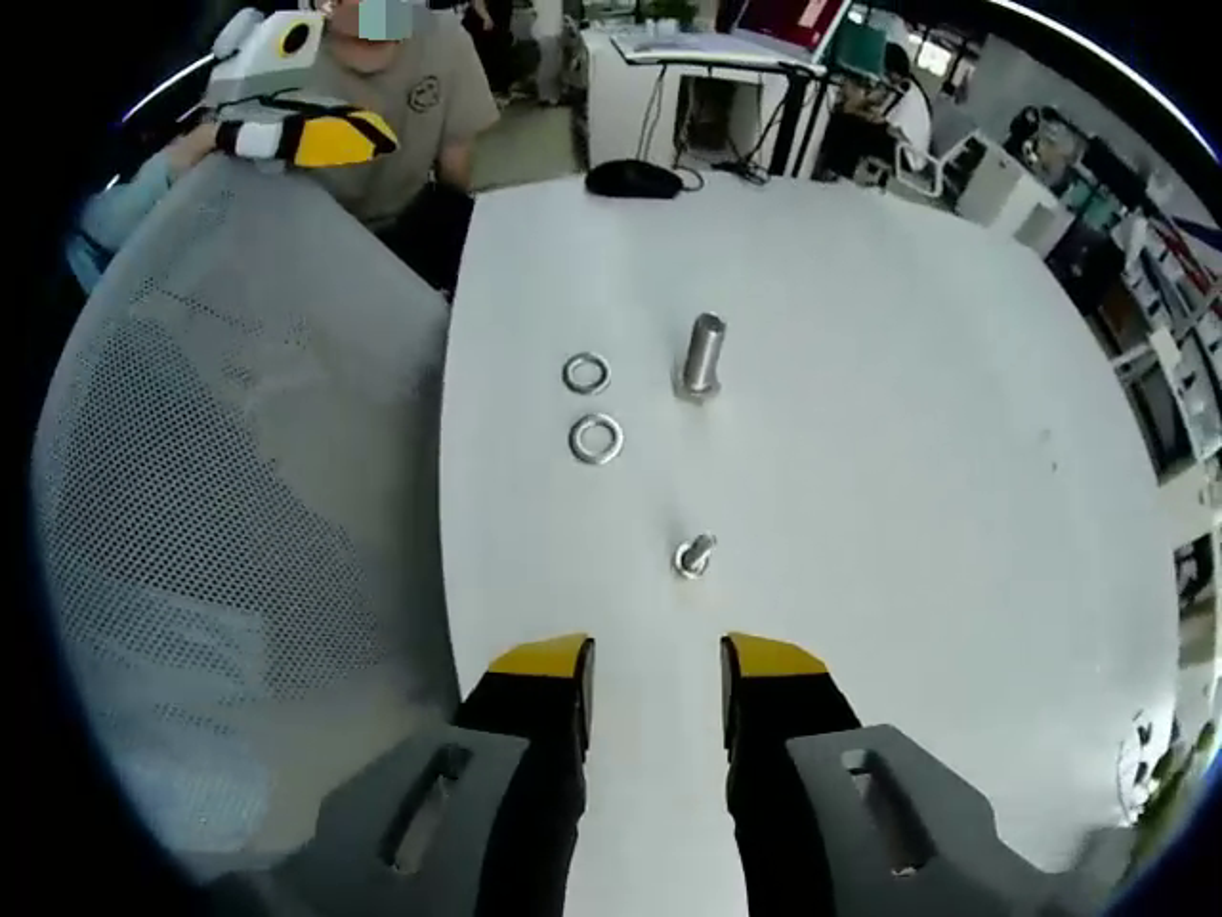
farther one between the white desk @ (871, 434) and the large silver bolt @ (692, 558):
the white desk
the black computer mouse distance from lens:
377 mm
